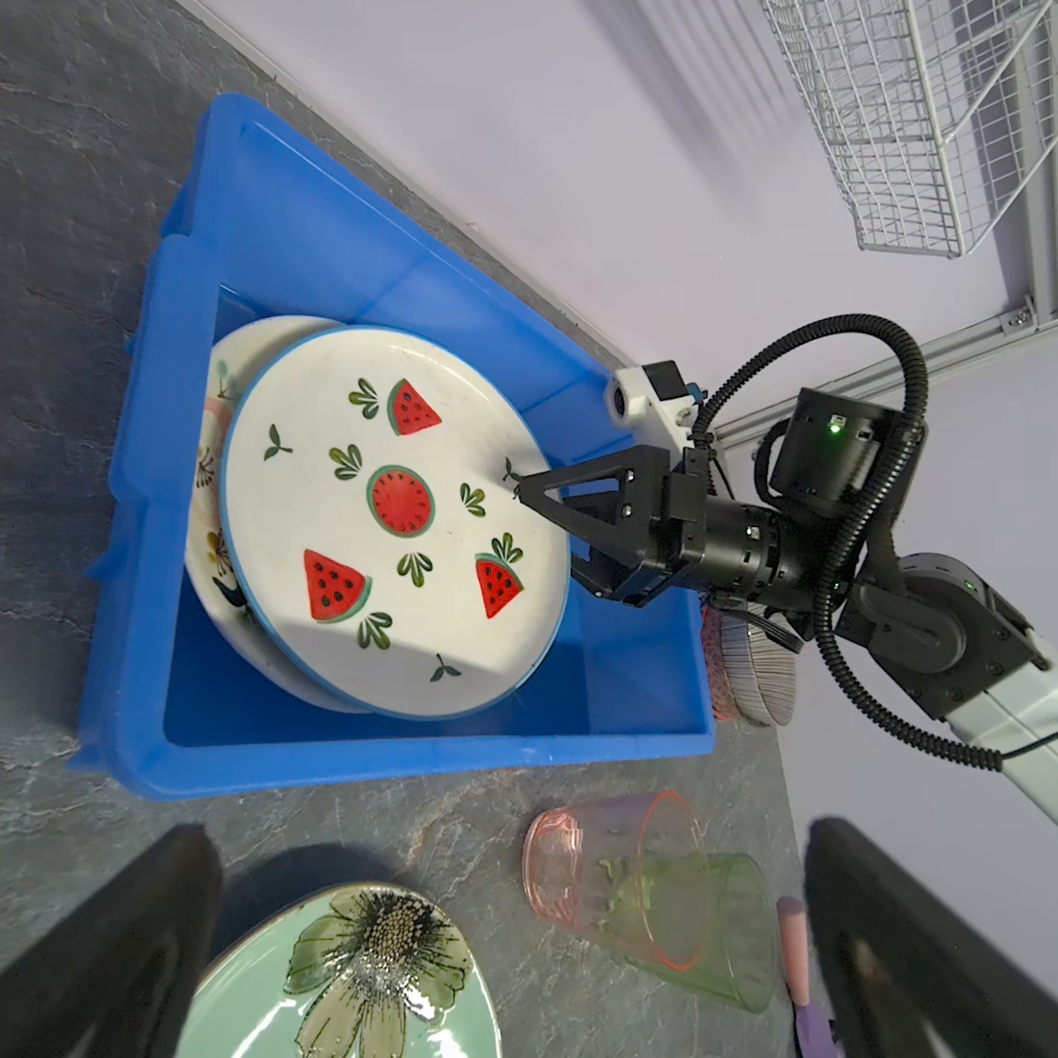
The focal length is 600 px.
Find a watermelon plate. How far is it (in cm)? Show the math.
Position in the image: (392, 522)
Endpoints: (384, 467), (417, 534)
Size in pixels = sqrt((417 - 384)**2 + (534 - 467)**2) = 75 px
True size ~ 3.9 cm
Depth = focal length * true size / size in pixels = 600 * 3.9 / 75 = 31.2 cm
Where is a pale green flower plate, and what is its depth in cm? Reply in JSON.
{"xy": [357, 980], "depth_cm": 27.5}
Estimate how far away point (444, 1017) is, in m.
0.300
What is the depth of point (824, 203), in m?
0.568
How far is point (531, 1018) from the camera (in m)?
0.353
